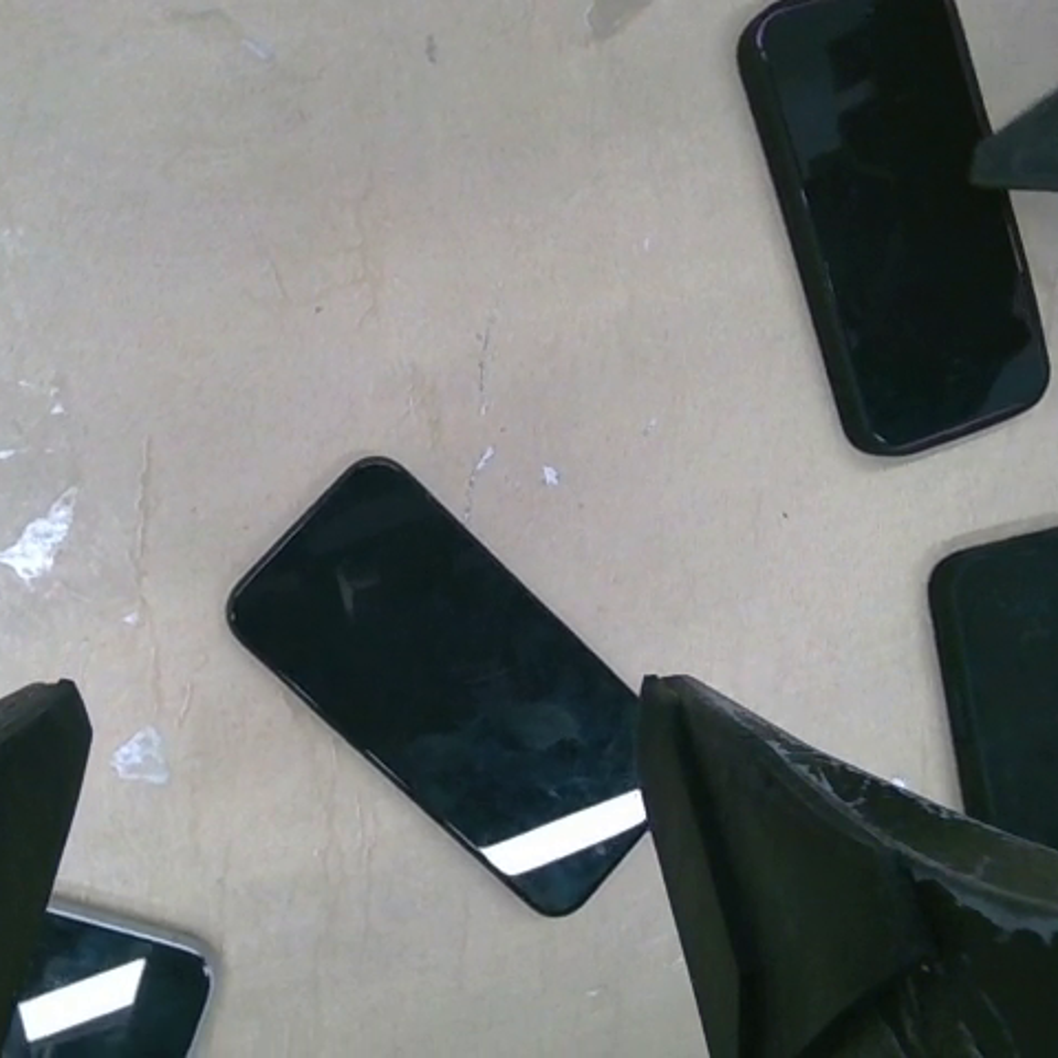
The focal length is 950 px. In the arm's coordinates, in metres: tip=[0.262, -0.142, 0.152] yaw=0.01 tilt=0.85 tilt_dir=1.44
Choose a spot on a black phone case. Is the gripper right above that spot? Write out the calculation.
Black phone case: at (1039, 611)
Spot straight below the gripper: (310, 627)
Error right in the picture: about 0.253 m
Error up in the picture: about 0.002 m
Picture right, in the arm's axes = (cos(yaw), sin(yaw)) = (cos(0.01), sin(0.01)) = (1.000, 0.010)
Picture up, in the arm's axes = (-sin(yaw), cos(yaw)) = (-0.010, 1.000)
Move = error right * picture right + error up * picture up = 0.253 * (1.000, 0.010) + 0.002 * (-0.010, 1.000) = (0.253, 0.005) m
Target = tip + move = (0.262, -0.142) + (0.253, 0.005) = (0.515, -0.137) m
Length of the move = sqrt(0.253^2 + 0.005^2) = 0.253 m
Lined up (within 0.02 m)? 0.253 >= 0.02, so no
